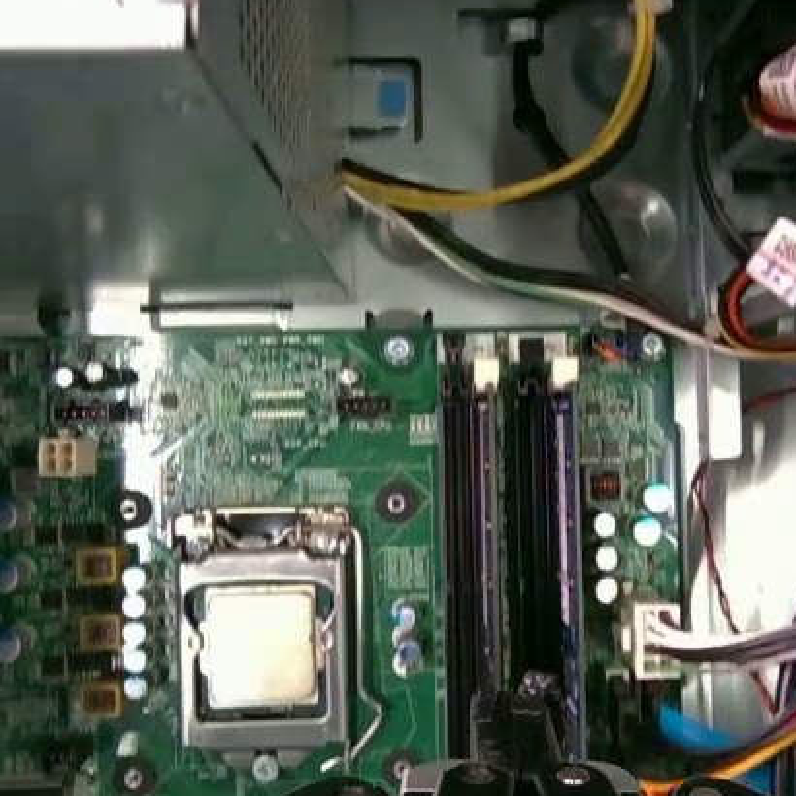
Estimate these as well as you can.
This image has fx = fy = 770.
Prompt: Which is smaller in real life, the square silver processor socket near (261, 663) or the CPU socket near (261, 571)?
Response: square silver processor socket

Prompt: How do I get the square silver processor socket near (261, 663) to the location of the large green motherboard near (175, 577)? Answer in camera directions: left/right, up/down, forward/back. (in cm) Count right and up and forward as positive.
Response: (-2.4, +2.3, +0.2)

